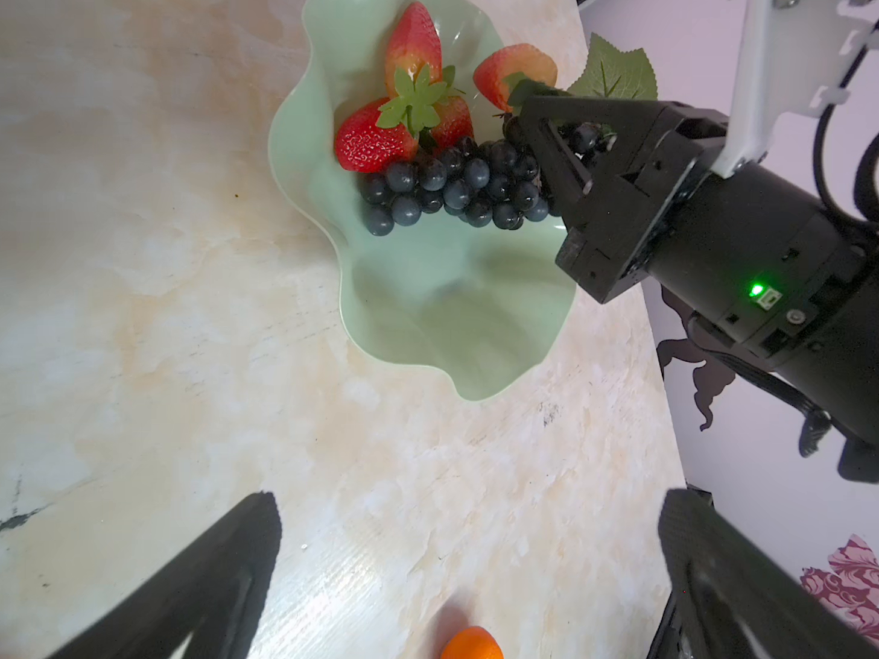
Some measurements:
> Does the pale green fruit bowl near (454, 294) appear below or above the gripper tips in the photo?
The pale green fruit bowl near (454, 294) appears above the gripper tips in the photo.
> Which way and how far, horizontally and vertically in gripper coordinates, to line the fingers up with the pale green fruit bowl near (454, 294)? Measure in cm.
The gripper should go 0.5 centimetres to the left and 4.9 centimetres down.
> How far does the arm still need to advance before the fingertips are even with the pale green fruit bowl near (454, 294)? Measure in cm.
Still 19.8 centimetres.
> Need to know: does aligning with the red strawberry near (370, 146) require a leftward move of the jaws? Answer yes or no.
yes
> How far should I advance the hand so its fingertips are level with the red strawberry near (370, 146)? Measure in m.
About 0.176 metres, forward only.
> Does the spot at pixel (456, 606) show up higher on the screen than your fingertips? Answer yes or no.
No.
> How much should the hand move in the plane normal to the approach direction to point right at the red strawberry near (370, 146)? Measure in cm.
The sideways and vertical offset from the gripper's axis to the red strawberry near (370, 146) is 5.1 centimetres to the left and 5.1 centimetres up.
